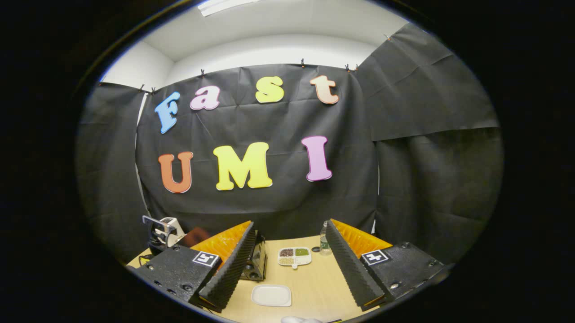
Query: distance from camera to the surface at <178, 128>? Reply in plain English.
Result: Relative to the camera, the surface at <178, 128> sits at a depth of 73.9 centimeters.
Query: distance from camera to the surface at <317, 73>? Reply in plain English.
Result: Relative to the camera, the surface at <317, 73> sits at a depth of 90.8 centimeters.
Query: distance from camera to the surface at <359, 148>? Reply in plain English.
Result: Relative to the camera, the surface at <359, 148> sits at a depth of 87.3 centimeters.
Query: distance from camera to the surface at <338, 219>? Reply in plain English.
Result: Relative to the camera, the surface at <338, 219> sits at a depth of 84.8 centimeters.
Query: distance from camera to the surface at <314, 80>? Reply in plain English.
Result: Relative to the camera, the surface at <314, 80> sits at a depth of 89.3 centimeters.
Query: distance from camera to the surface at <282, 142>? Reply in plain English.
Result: Relative to the camera, the surface at <282, 142> sits at a depth of 85.0 centimeters.
